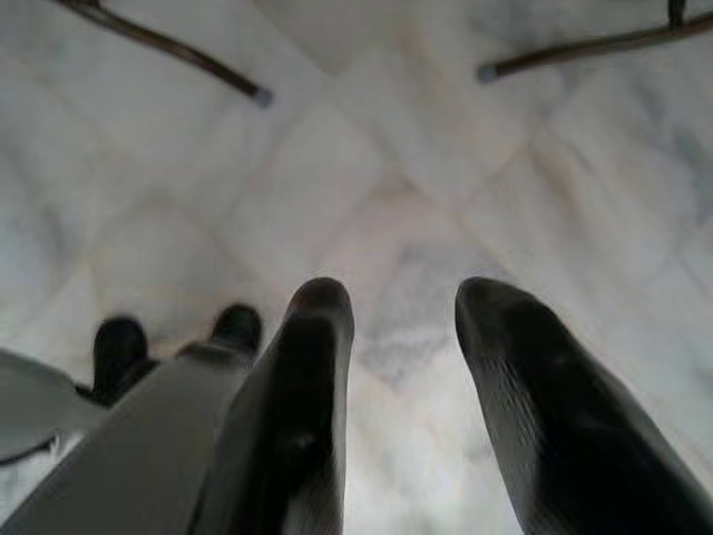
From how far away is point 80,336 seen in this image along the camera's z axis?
634 mm

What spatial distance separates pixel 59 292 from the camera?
24.99 inches

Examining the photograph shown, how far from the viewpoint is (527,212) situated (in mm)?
691

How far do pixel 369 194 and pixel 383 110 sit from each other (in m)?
0.131

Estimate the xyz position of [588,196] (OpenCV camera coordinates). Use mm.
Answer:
(366, -104, 707)

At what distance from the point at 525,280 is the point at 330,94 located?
40.9 cm

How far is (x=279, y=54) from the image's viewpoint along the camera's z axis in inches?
26.59

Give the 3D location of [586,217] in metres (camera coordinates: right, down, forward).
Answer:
(0.360, -0.070, 0.702)

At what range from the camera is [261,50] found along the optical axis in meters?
0.674

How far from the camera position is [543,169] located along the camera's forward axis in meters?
0.699

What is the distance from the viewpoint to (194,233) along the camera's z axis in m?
0.653

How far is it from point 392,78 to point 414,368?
1.447 ft

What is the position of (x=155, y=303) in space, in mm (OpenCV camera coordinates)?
(-290, 59, 643)

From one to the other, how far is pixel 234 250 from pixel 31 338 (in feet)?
1.010

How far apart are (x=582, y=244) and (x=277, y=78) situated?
20.93 inches

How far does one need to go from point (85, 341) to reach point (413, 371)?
47.4 centimetres

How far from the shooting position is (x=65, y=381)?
0.406 metres

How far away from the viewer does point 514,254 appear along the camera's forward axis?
0.685 m
